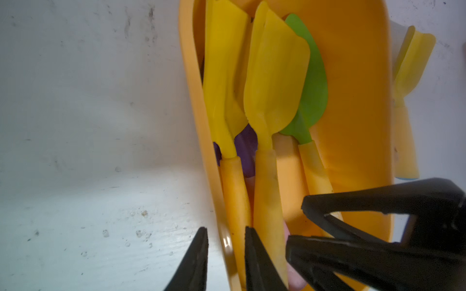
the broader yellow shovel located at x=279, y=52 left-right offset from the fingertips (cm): 4.0 right
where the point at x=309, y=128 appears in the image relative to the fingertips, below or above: above
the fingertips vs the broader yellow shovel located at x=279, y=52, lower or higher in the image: lower
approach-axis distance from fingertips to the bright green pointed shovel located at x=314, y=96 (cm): 10.6
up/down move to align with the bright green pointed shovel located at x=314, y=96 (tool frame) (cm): 5.3 up
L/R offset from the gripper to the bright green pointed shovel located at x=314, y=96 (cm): 8.6 right
